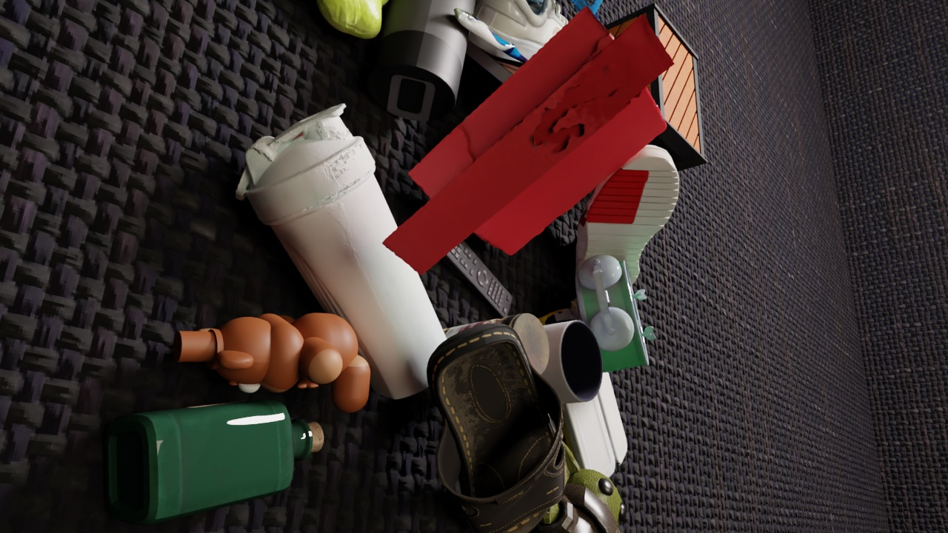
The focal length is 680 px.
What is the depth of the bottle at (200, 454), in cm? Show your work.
Edge pixels: (105, 472), (322, 445)
Physical size ≈ 13.8 cm
Size in pixels = √((322 − 105)² + (472 − 445)²) = 219 px
Depth = focal length × physical size / size in pixels = 680 × 13.8 / 219 = 42.8 cm
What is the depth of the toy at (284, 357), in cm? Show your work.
Edge pixels: (177, 332), (370, 370)
Physical size ≈ 13.3 cm
Size in pixels = √((370 − 177)² + (370 − 332)²) = 197 px
Depth = focal length × physical size / size in pixels = 680 × 13.3 / 197 = 45.9 cm
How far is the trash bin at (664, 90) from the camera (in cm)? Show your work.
Edge pixels: (640, 10), (699, 165)
Physical size ≈ 23.0 cm
Size in pixels = √((699 − 640)² + (165 − 10)²) = 166 px
Depth = focal length × physical size / size in pixels = 680 × 23.0 / 166 = 94.2 cm
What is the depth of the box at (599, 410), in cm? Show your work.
Edge pixels: (554, 312), (611, 476)
Physical size ≈ 20.8 cm
Size in pixels = √((611 − 554)² + (476 − 312)²) = 174 px
Depth = focal length × physical size / size in pixels = 680 × 20.8 / 174 = 81.3 cm
